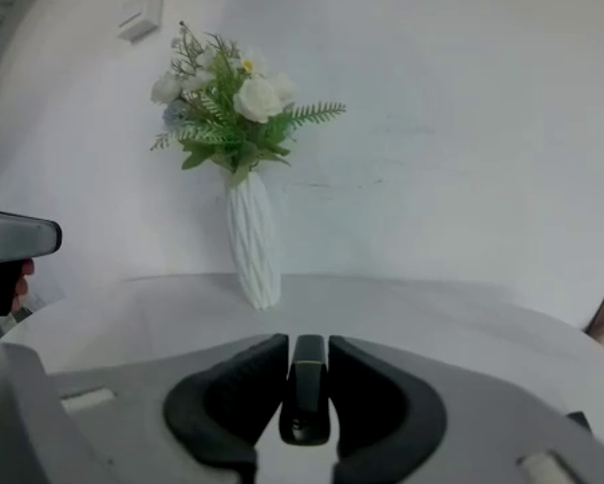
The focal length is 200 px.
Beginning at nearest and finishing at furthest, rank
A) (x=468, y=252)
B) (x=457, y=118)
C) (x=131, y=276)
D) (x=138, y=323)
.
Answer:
(x=457, y=118), (x=138, y=323), (x=468, y=252), (x=131, y=276)

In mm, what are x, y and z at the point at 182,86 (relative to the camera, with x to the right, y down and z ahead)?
(-121, -155, 156)

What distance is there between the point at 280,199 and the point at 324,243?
11.4cm

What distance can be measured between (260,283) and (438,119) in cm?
38.7

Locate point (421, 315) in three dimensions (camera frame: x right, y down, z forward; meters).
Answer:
(0.180, 0.113, 0.269)

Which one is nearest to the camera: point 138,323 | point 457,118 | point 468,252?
point 457,118

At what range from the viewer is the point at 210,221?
0.382m

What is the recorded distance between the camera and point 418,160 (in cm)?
29.1

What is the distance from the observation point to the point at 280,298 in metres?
0.342

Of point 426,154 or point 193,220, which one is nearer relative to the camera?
point 426,154

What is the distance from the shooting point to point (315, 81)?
0.263 m

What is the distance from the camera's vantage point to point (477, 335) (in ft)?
0.693

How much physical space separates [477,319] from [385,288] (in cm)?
16.1

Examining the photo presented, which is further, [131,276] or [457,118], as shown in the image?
[131,276]

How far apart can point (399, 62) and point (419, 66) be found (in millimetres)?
34

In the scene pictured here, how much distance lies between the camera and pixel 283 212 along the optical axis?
35.8 centimetres

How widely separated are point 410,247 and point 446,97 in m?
0.274

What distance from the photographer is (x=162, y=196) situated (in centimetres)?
37.3

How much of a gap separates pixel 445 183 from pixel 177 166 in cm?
49.6

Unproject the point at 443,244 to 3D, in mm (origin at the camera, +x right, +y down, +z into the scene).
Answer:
(275, 6, 341)

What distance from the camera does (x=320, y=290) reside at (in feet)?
1.160

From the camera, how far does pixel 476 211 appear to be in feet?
1.005

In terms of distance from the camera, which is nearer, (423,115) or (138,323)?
(423,115)
